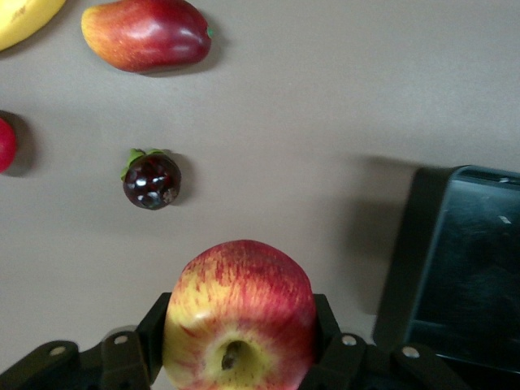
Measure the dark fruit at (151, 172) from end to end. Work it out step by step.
Physical size ≈ 6.1 cm
Opposite edges: (151, 150), (151, 209)
Size in pixels = 209 - 150 = 59 px
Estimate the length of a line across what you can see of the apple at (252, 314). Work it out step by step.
Physical size ≈ 6.1 cm
Opposite edges: (166, 314), (315, 314)
Size in pixels = 315 - 166 = 149 px
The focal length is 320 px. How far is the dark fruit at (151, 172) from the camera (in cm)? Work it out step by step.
Depth = focal length * physical size / size in pixels = 320 * 6.1 / 59 = 33.1 cm
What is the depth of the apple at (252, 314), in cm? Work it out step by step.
Depth = focal length * physical size / size in pixels = 320 * 6.1 / 149 = 13.1 cm
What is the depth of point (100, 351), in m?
0.112
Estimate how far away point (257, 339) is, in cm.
12.1
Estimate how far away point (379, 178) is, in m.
0.353
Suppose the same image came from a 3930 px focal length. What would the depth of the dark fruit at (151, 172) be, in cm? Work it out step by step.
Depth = focal length * physical size / size in pixels = 3930 * 6.1 / 59 = 406.3 cm
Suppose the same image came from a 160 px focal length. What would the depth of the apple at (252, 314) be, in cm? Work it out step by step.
Depth = focal length * physical size / size in pixels = 160 * 6.1 / 149 = 6.6 cm
